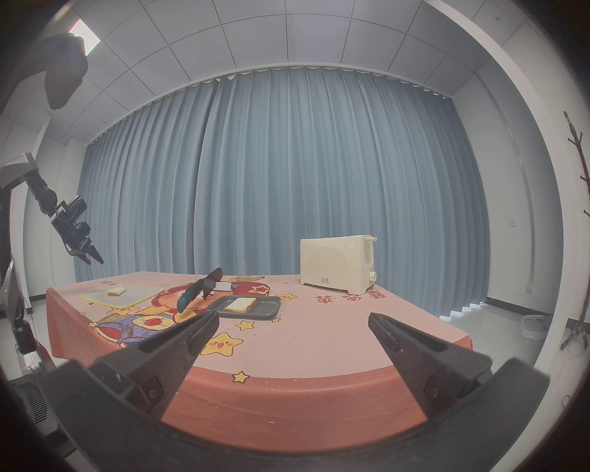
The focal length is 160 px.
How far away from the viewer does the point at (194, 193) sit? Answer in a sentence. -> Measured from the camera, the point at (194, 193) is 1.24 m away.
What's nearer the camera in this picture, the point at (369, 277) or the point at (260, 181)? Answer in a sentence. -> Between the point at (369, 277) and the point at (260, 181), the one more in the foreground is the point at (369, 277).
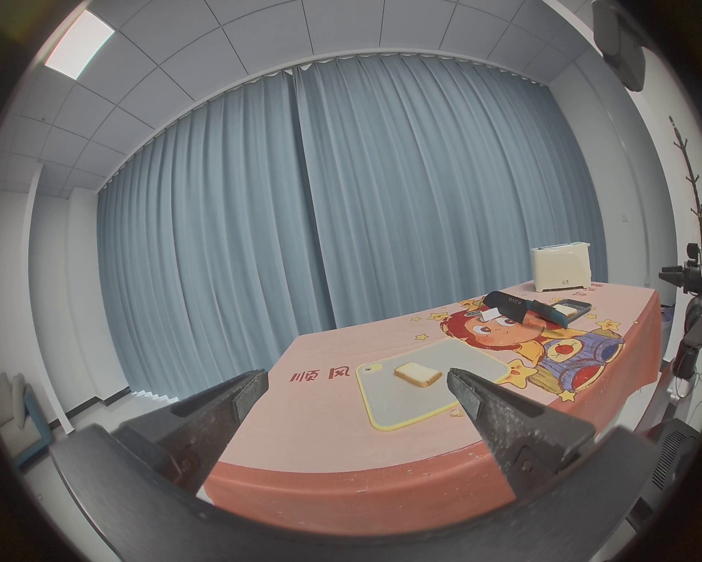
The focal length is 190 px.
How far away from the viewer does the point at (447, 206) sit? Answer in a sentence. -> Measured from the camera, the point at (447, 206) is 1.17 m away.
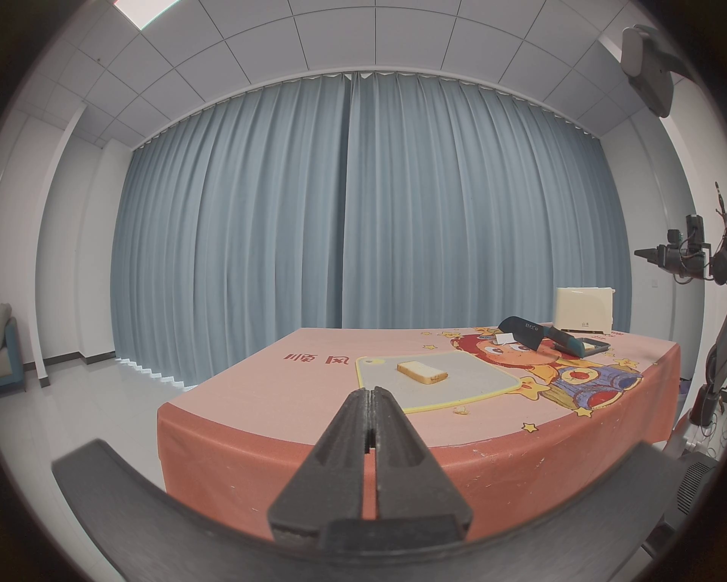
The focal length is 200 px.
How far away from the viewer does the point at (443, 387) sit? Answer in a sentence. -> Measured from the camera, the point at (443, 387) is 0.27 m away.
